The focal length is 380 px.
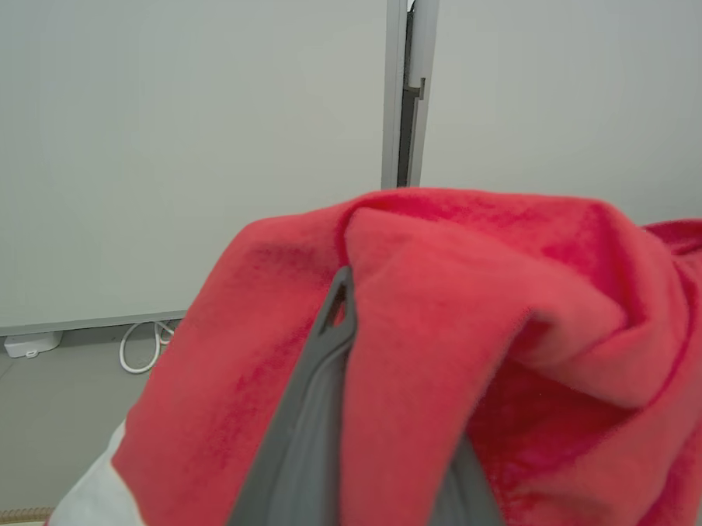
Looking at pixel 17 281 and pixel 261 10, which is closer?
pixel 261 10

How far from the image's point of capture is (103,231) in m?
0.672

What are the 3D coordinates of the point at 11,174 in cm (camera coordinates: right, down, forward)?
(-53.5, -14.0, 60.1)

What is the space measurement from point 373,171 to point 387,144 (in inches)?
2.04

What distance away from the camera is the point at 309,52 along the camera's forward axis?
56.9cm

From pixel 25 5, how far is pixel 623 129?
0.976m

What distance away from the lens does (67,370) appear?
754 mm

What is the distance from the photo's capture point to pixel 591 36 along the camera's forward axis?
0.592 meters

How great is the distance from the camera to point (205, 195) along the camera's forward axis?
26.14 inches

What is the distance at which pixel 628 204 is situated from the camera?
78.0 cm

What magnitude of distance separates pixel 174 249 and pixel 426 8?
58.6cm

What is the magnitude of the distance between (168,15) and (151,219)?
322 millimetres

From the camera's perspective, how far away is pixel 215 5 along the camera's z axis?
0.523m

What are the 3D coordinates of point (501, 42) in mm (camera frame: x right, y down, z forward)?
(241, -356, 589)

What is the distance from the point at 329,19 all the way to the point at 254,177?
27.2 cm

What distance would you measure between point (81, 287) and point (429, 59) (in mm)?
742

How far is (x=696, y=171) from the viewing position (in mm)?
752

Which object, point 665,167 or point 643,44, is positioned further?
point 665,167

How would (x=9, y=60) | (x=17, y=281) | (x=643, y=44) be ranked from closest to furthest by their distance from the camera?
(x=9, y=60)
(x=643, y=44)
(x=17, y=281)

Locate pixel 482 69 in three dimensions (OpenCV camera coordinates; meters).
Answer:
(0.216, -0.320, 0.609)

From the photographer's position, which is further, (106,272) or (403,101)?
(106,272)

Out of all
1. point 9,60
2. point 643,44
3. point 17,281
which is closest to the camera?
point 9,60

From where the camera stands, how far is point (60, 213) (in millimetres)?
646
